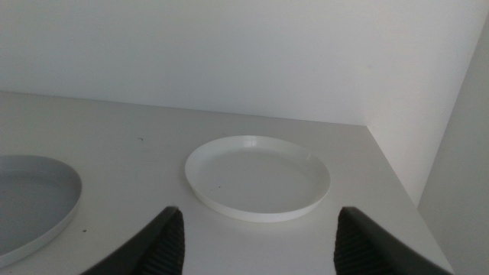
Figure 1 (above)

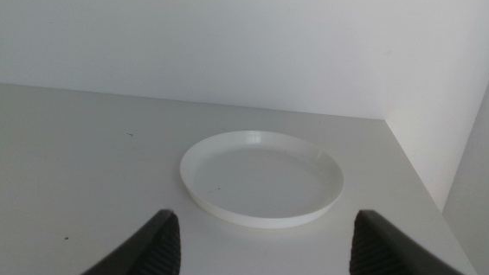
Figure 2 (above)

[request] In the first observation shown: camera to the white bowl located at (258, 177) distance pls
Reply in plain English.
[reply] The camera is 18.0 inches from the white bowl located at (258, 177).
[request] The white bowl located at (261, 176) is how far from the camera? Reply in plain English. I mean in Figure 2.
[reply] Depth: 18.2 inches.
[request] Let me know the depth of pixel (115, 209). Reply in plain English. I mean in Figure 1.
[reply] Depth: 14.9 inches.
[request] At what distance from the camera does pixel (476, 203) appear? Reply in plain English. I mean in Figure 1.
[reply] Pixel (476, 203) sits about 21.2 inches away.
